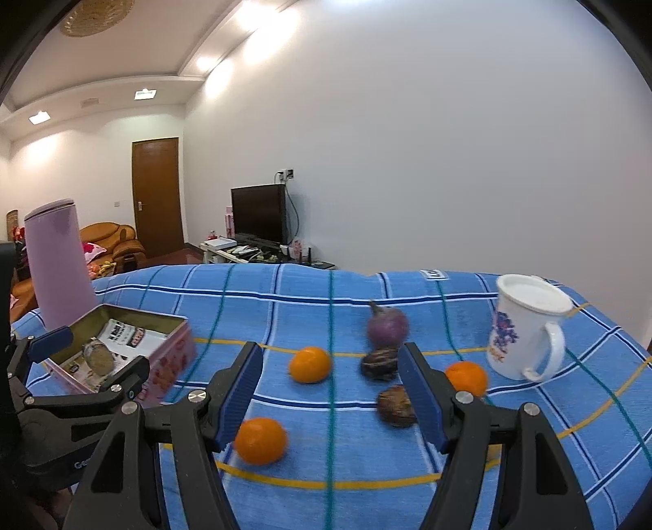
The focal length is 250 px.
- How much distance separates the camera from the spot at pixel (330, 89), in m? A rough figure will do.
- 1.30 meters
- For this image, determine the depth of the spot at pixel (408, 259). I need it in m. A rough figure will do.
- 1.31 meters
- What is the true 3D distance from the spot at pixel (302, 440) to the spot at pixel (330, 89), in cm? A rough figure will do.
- 180 centimeters
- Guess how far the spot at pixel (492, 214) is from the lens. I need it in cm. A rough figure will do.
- 94 centimeters
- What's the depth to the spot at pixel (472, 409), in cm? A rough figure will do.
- 7 centimeters
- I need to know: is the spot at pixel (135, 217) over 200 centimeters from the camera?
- yes
